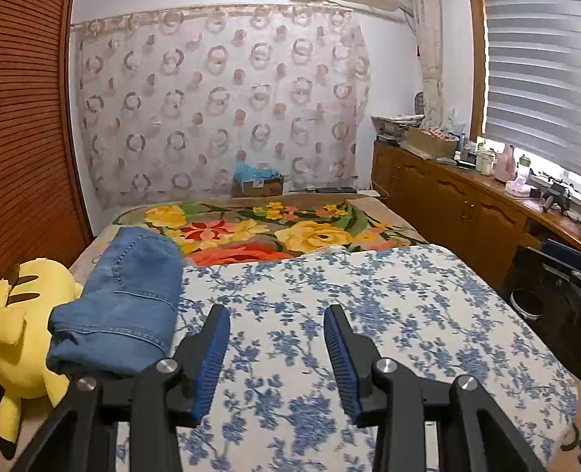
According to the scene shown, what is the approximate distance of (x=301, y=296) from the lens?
0.421 m

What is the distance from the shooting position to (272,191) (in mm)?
2003

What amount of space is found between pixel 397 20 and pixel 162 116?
85.26 inches

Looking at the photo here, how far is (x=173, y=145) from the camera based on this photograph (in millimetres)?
1894

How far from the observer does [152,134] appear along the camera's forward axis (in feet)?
5.923

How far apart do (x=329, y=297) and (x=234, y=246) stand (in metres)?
0.735

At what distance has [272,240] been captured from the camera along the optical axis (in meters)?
1.154

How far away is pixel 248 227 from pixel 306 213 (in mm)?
316

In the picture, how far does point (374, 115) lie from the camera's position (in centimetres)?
218.5

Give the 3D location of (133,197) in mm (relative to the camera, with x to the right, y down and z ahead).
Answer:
(-1250, -310, 1968)

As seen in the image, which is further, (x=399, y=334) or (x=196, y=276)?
(x=196, y=276)

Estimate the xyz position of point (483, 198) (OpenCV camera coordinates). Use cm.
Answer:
(105.6, -20.8, 125.2)

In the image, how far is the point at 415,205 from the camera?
74.26 inches

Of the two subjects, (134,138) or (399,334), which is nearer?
(399,334)

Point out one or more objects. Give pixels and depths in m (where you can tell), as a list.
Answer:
- bright floral blanket [262, 234]: 1.199 m
- blue-flowered quilt [372, 302]: 0.411 m
- blue denim pants [124, 302]: 0.304 m
- yellow Pikachu plush [23, 338]

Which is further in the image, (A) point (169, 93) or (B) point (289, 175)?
(B) point (289, 175)

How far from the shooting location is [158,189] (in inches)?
78.67

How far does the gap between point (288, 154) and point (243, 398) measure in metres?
2.064
